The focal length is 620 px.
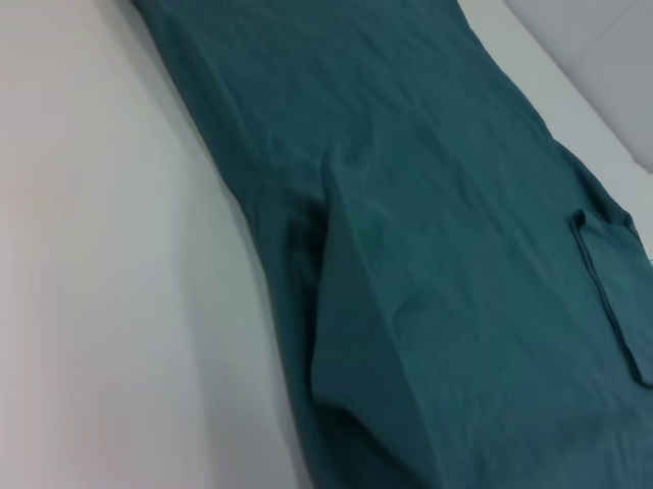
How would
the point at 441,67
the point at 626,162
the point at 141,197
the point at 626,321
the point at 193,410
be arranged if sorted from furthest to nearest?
the point at 626,162
the point at 441,67
the point at 626,321
the point at 141,197
the point at 193,410

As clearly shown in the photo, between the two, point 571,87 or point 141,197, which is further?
point 571,87

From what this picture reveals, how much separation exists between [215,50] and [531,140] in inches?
14.37

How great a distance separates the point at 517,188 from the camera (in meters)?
0.506

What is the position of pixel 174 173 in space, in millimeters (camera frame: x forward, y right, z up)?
(293, -68, 35)

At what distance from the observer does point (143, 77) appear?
33.7 centimetres

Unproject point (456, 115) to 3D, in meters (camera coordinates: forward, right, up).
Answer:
(0.558, 0.121, 0.119)

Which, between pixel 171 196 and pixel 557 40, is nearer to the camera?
pixel 171 196

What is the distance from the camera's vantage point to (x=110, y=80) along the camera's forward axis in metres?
0.320

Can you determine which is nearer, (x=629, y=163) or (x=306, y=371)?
(x=306, y=371)

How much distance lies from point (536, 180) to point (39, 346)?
456mm

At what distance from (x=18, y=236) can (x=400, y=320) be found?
169 millimetres

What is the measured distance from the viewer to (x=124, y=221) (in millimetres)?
255

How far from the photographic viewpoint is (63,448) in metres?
0.183

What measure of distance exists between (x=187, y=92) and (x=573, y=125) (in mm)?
657

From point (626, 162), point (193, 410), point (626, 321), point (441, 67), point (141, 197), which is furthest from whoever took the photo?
point (626, 162)

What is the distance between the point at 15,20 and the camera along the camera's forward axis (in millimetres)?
311

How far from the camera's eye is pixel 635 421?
363 millimetres

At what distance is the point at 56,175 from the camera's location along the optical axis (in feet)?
0.837

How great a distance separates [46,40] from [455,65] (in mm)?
456

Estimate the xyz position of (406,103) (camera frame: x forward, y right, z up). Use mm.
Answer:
(504, 70, 118)

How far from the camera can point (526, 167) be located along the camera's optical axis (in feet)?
1.836

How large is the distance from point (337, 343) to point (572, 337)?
21.3 cm
